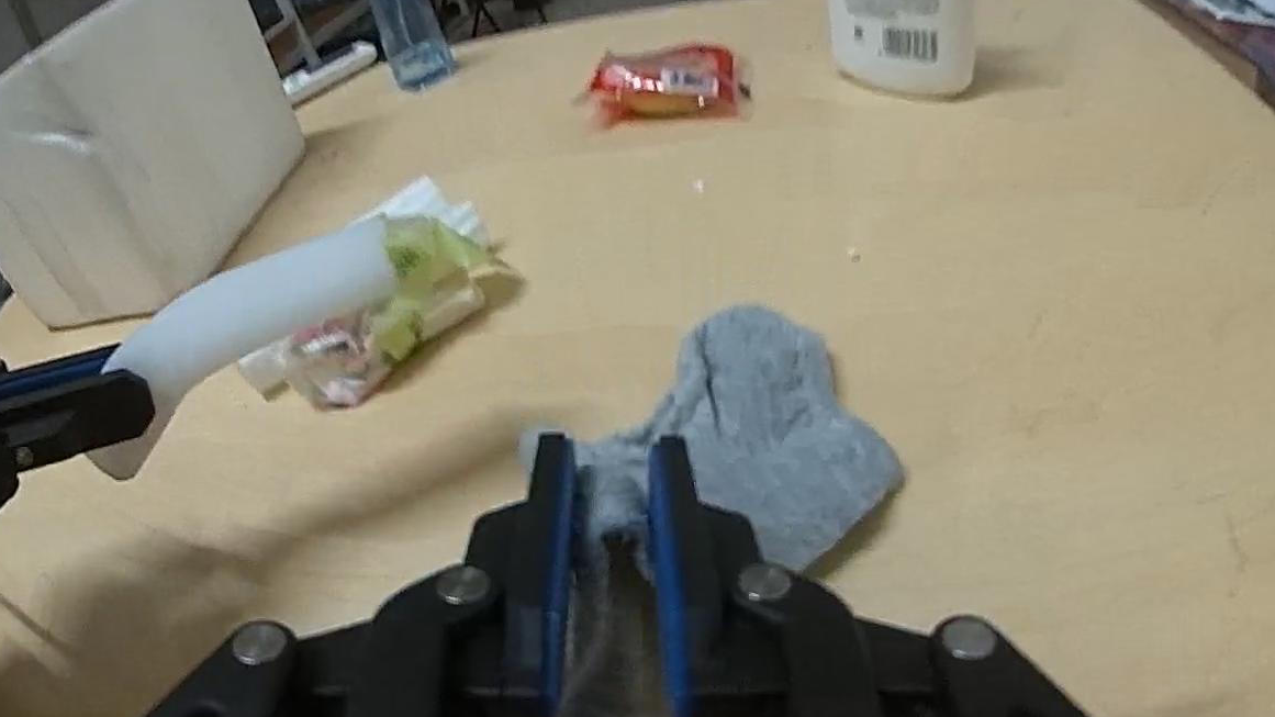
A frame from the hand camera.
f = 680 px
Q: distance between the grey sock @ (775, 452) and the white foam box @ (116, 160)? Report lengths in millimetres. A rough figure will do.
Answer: 313
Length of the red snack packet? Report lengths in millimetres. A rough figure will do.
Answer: 76
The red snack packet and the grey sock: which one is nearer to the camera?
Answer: grey sock
